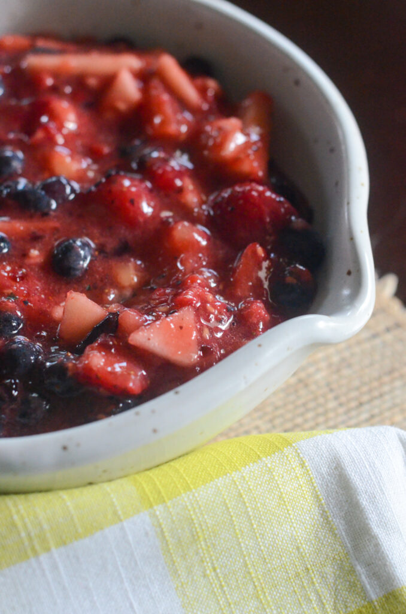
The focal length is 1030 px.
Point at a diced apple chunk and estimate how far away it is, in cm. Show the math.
Position in the image: (170, 337)
Edges: (128, 338), (197, 337)
Size in pixels = sqrt((197 - 128)^2 + (338 - 337)^2) = 69 px
Real size ≈ 1.8 cm
Distance from the camera = focal length * real size / size in pixels = 1030 * 1.8 / 69 = 26.9 cm
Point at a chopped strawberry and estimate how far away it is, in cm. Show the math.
Position in the image: (250, 213)
Edges: (212, 212), (297, 213)
Size in pixels = sqrt((297 - 212)^2 + (213 - 212)^2) = 85 px
Real size ≈ 2.5 cm
Distance from the camera = focal length * real size / size in pixels = 1030 * 2.5 / 85 = 30.3 cm
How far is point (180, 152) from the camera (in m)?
0.340
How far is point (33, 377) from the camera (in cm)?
26.9
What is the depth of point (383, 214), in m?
0.414
